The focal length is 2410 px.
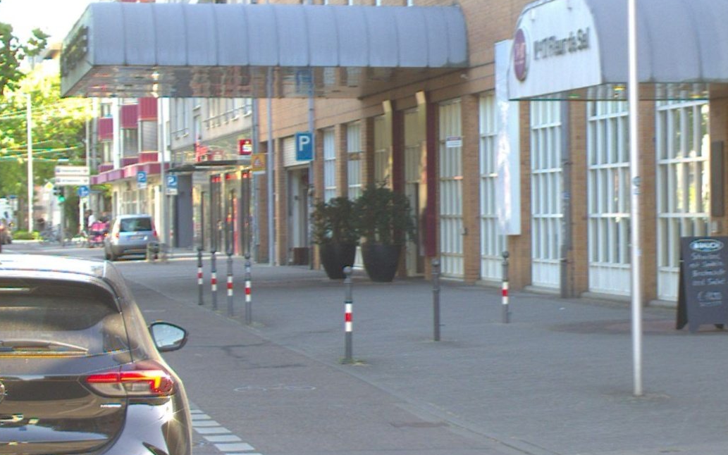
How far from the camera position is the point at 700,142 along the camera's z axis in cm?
3550

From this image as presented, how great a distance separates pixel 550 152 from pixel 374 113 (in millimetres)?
18044

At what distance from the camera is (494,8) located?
47.6 meters

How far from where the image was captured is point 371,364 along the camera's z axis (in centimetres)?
2510

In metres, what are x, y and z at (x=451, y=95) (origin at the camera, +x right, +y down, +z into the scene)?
(1.87, -2.80, 51.50)

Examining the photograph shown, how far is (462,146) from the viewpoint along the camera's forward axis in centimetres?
5157

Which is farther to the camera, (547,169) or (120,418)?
(547,169)

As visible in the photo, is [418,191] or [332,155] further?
[332,155]

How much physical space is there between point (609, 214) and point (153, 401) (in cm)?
3077

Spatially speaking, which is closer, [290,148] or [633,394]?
[633,394]

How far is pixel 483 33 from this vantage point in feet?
157

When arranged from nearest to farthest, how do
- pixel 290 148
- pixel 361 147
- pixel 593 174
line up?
1. pixel 593 174
2. pixel 361 147
3. pixel 290 148

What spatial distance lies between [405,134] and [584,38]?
28843 mm

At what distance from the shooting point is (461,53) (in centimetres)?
4766

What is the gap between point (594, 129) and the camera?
40.1 m

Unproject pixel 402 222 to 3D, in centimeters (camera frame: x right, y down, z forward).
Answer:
(83, -12, 5134)

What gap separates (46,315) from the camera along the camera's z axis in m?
9.67

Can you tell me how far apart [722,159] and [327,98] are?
1399 inches

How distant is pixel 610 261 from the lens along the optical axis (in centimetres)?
3990

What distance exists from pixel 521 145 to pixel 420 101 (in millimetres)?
9009

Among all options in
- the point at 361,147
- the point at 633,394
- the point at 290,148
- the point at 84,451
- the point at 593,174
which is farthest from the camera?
the point at 290,148

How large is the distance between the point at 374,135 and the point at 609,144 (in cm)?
2328

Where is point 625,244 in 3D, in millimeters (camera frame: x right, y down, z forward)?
(4248, 273, 39263)
